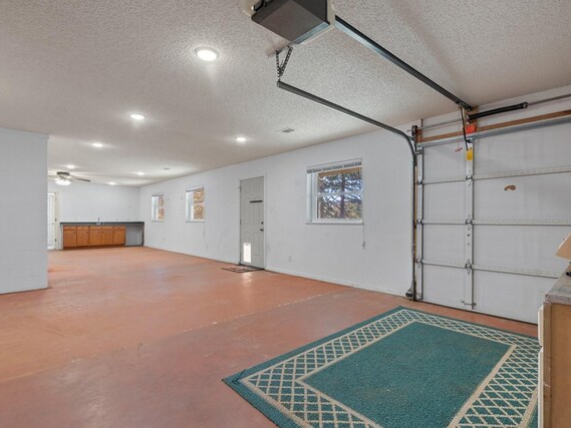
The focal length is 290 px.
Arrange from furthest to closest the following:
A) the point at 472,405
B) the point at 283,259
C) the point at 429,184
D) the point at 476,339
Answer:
1. the point at 283,259
2. the point at 429,184
3. the point at 476,339
4. the point at 472,405

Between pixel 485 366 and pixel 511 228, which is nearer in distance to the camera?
pixel 485 366

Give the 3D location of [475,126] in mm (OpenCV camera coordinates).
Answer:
(2358, -1084, 3540)

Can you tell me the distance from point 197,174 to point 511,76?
324 inches

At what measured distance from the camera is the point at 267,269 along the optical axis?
22.2 ft

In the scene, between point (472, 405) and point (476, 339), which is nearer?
point (472, 405)

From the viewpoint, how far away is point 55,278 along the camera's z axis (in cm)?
591

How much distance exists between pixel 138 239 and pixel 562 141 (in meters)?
13.8

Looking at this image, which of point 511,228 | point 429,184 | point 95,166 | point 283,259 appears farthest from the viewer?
point 95,166

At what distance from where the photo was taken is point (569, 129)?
298cm

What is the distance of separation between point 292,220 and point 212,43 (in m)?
4.13

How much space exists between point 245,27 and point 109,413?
2720 millimetres

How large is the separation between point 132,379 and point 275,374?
3.38 ft

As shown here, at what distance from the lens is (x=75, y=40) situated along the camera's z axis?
2379 millimetres

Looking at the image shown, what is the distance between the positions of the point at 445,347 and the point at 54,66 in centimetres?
444

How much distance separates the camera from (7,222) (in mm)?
4778

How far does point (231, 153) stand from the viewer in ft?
21.6

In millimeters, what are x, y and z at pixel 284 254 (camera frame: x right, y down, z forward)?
(-10, 873, 6372)

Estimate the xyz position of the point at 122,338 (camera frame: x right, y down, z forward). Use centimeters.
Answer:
(-158, 121, 291)

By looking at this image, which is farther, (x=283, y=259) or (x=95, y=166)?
(x=95, y=166)

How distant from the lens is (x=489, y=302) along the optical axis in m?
3.51

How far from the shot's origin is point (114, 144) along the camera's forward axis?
5.84 metres

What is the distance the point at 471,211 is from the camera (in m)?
3.65
